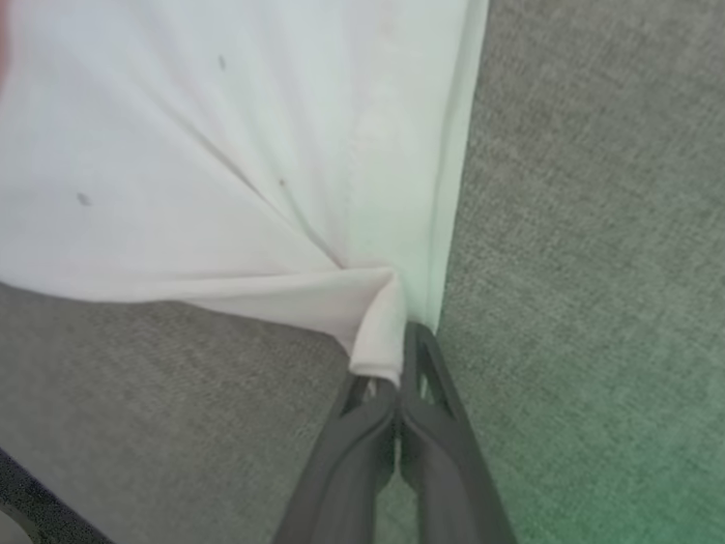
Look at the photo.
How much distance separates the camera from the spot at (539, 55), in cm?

9.9cm.

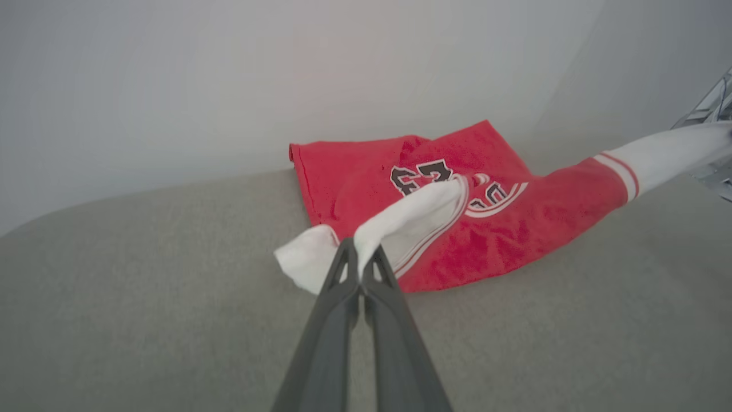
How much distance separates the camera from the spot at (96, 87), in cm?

33.4cm.

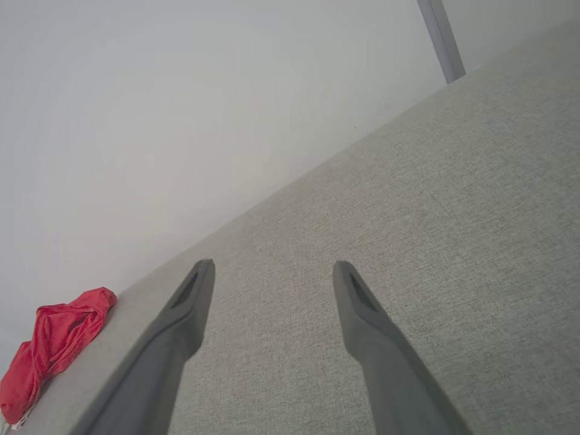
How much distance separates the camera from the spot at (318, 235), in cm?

28.7cm.

